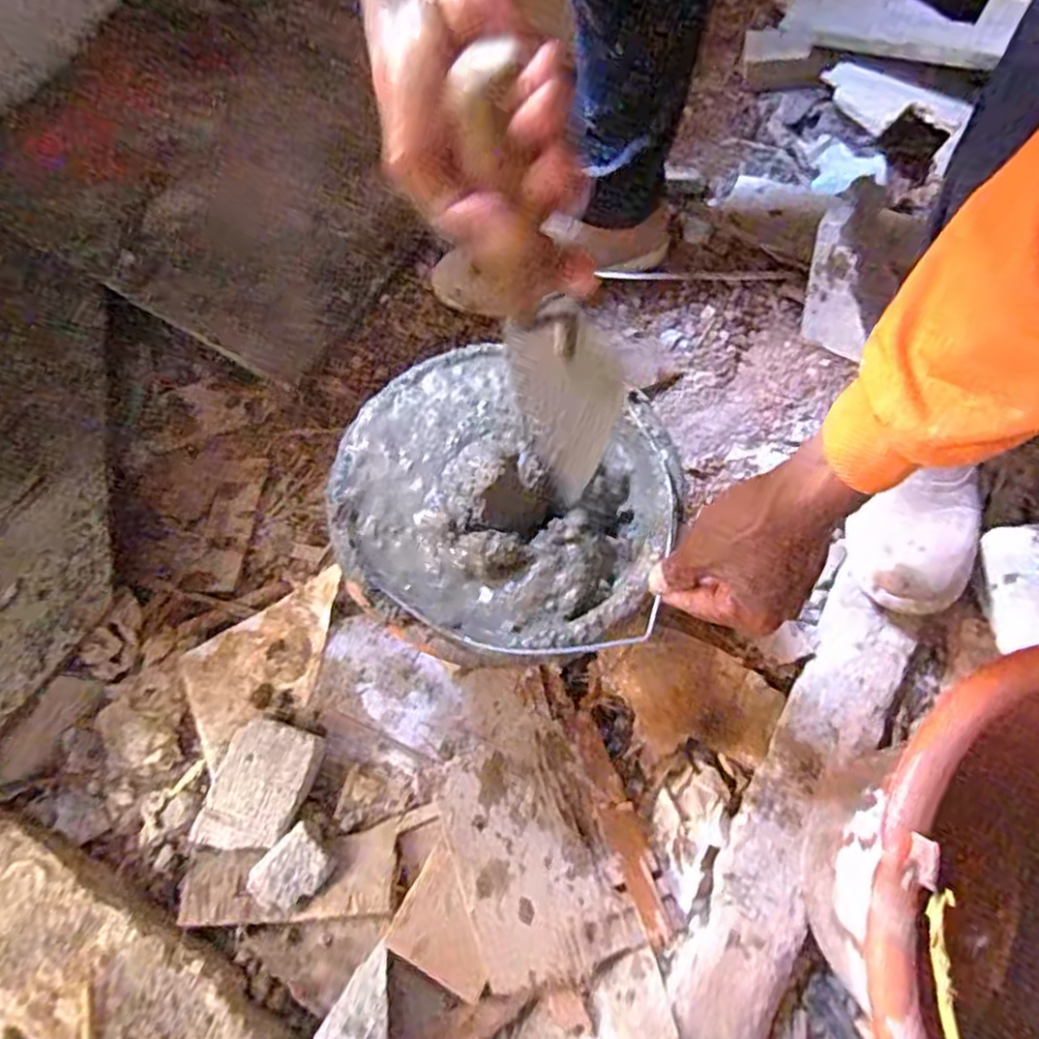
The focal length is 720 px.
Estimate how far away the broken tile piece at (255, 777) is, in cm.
59.7
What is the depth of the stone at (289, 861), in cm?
56.5
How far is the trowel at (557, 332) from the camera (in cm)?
39.4
